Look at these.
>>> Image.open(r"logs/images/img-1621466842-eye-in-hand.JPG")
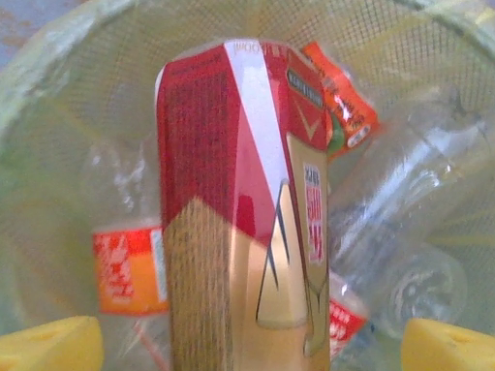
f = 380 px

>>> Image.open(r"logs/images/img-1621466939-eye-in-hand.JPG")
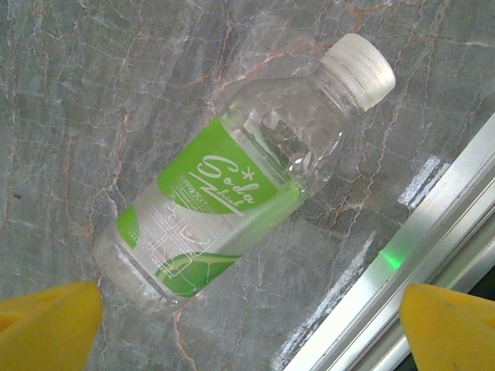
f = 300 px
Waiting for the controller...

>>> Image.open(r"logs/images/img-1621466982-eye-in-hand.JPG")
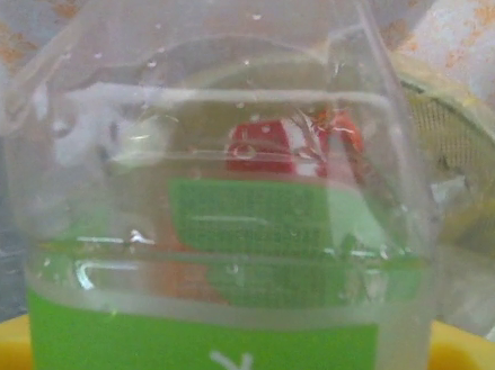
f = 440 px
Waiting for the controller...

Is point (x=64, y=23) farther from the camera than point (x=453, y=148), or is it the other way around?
point (x=64, y=23)
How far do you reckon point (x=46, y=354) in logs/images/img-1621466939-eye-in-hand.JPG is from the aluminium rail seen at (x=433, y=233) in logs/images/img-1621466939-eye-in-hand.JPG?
178 mm
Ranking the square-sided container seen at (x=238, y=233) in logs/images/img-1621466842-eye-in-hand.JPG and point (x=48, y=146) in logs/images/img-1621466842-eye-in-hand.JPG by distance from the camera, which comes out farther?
point (x=48, y=146) in logs/images/img-1621466842-eye-in-hand.JPG
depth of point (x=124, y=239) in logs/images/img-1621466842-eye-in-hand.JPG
175 mm
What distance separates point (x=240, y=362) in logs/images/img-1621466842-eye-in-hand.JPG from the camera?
126 mm
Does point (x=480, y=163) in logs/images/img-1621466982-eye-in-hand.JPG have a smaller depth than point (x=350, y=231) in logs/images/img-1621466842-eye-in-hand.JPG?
no
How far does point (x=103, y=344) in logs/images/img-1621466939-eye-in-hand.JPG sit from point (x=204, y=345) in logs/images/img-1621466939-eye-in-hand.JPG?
83 mm
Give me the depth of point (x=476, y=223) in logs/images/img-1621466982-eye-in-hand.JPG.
311 mm
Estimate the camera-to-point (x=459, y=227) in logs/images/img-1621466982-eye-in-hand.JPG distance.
323 mm
